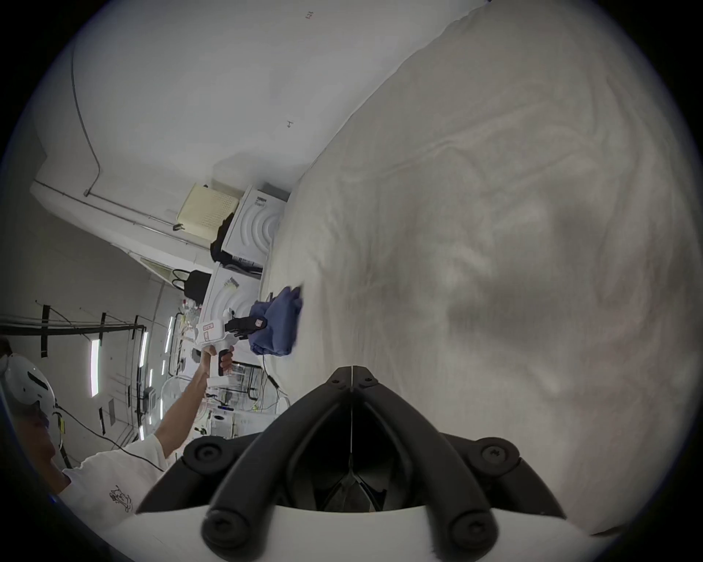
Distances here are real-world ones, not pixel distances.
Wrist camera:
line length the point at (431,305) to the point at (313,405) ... 15.1 cm
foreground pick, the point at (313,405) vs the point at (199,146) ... The point at (313,405)
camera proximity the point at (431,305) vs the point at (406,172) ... The point at (431,305)
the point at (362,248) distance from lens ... 32.3 cm
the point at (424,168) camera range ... 24.4 cm
